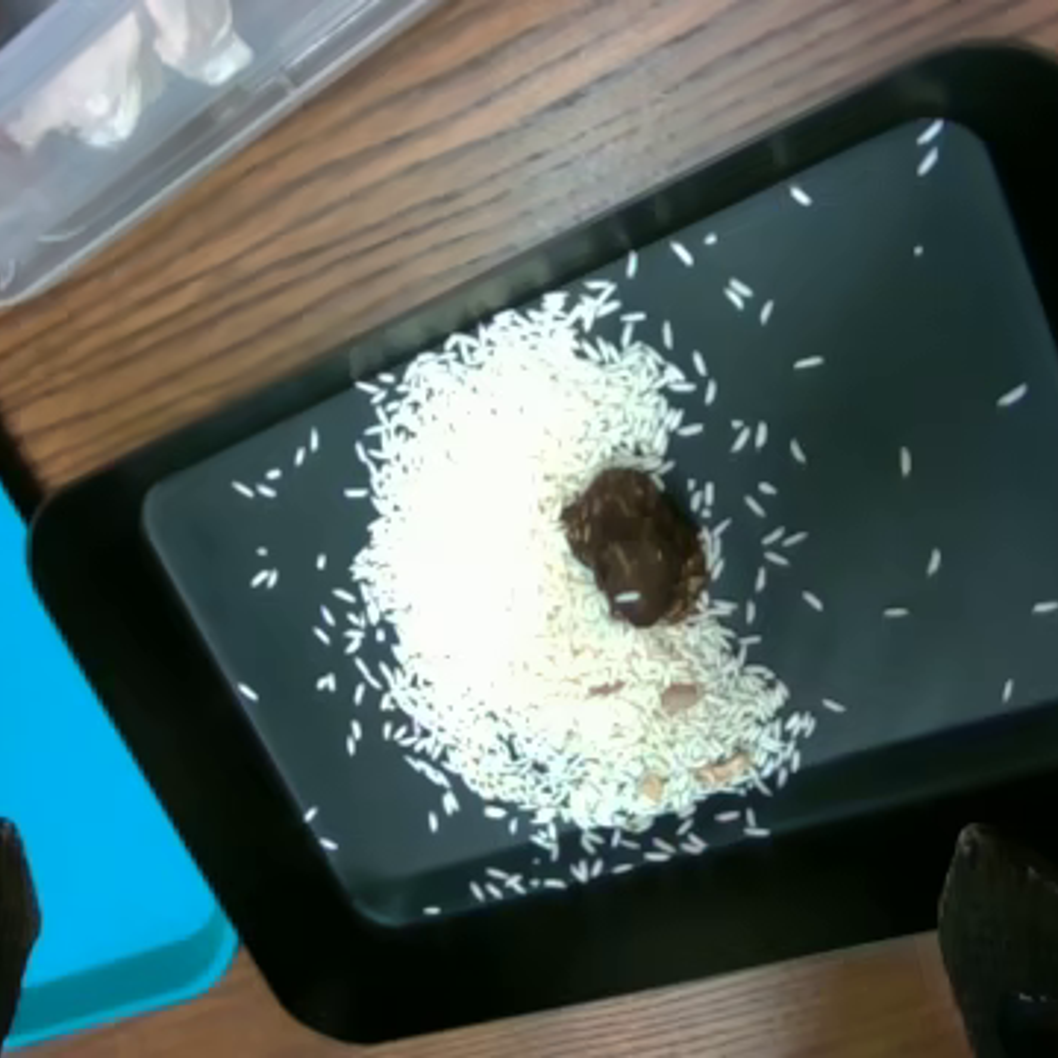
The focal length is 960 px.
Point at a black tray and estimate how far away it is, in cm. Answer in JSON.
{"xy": [956, 277], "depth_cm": 21.8}
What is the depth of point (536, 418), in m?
0.251
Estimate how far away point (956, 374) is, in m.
0.224
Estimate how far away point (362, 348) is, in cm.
25.7
